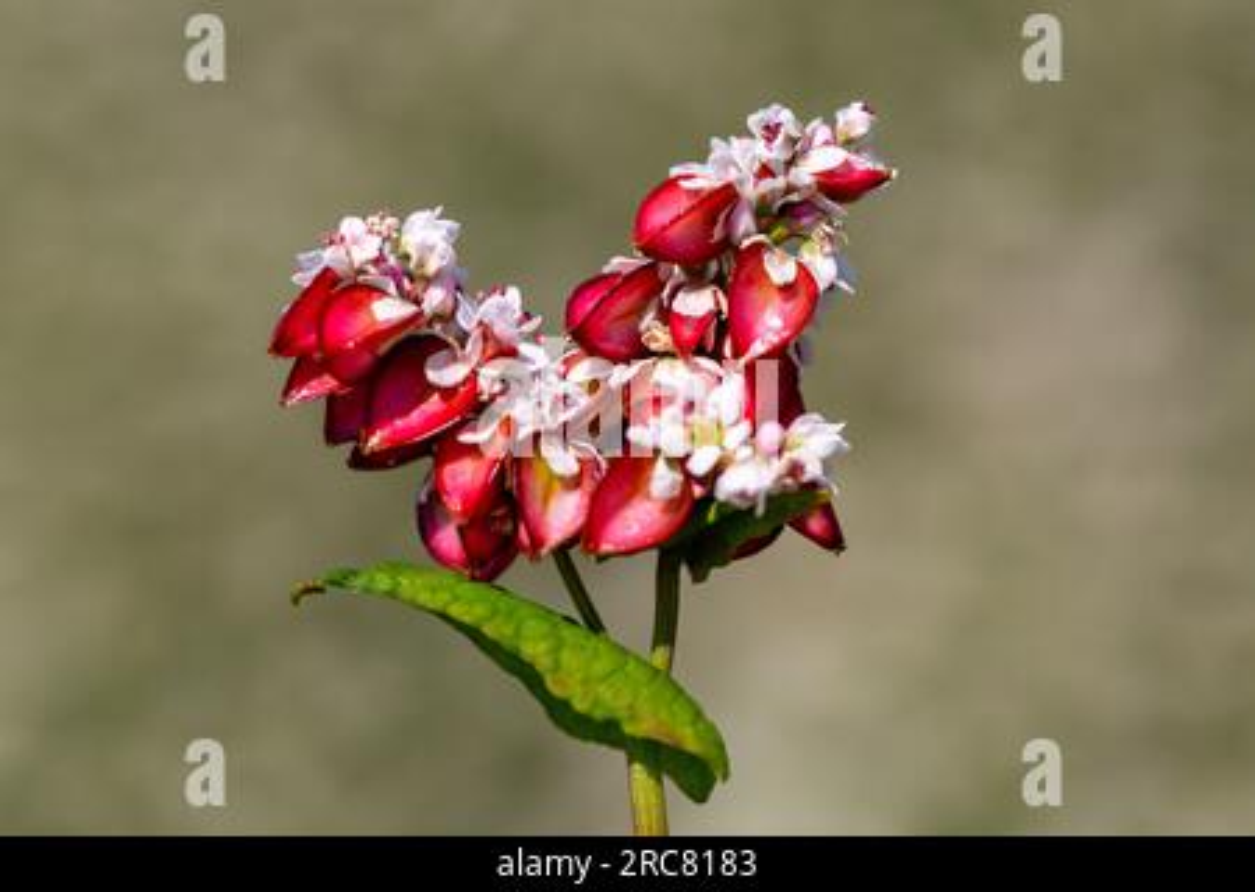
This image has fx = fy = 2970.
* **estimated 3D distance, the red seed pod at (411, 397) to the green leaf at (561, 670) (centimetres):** 1.7
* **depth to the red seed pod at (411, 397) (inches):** 6.3
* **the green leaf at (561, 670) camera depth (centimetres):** 15.6
